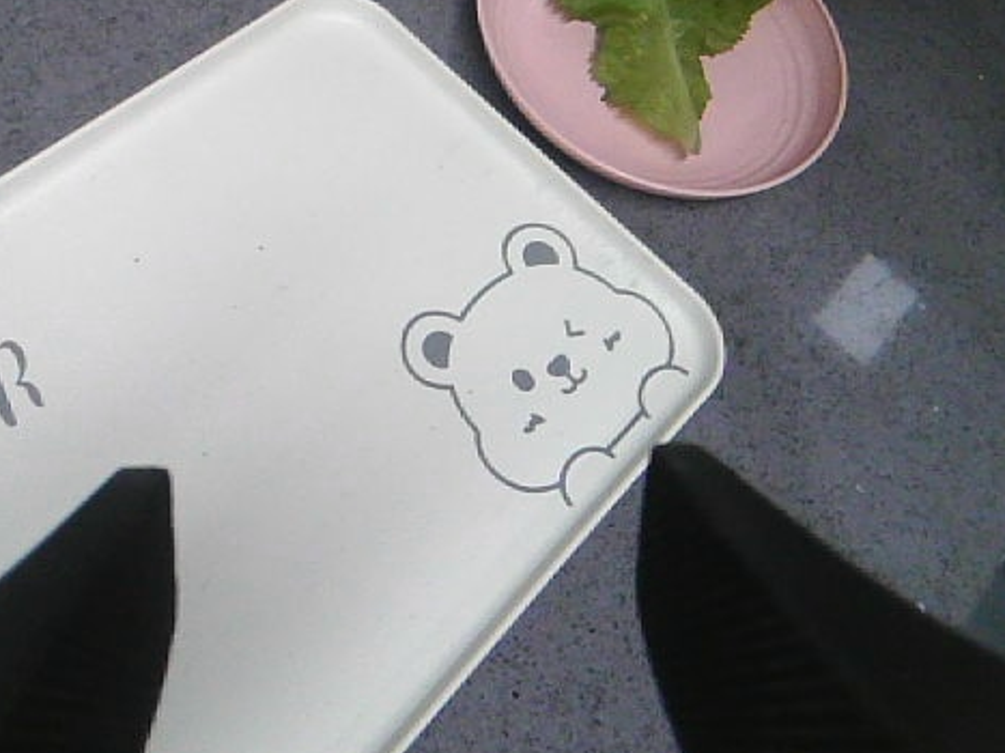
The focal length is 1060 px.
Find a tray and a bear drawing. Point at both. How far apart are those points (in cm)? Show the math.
Tray: at (300, 282), depth ≈ 45.6 cm
Bear drawing: at (547, 362), depth ≈ 46.3 cm
Difference across the image ≈ 11.3 cm
Depth difference = 46.3 - 45.6 = 0.7 cm
Distance = √(difference across the image² + depth difference²) = √(11.3² + 0.7²) = 11.3 cm
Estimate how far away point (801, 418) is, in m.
0.482
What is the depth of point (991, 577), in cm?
46.6
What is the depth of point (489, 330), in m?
0.465
